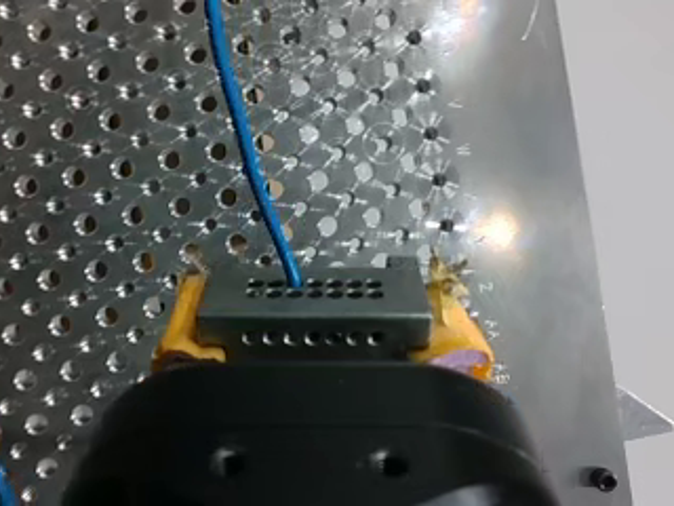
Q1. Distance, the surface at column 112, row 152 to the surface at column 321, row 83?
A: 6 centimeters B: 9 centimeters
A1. B

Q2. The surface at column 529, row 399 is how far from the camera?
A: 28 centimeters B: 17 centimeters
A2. A

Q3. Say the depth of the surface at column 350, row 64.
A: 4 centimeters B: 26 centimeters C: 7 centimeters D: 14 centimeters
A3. B

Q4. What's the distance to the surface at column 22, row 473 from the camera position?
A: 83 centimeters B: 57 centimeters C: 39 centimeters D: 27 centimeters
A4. D

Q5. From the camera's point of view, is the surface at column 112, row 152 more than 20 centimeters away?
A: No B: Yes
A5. B

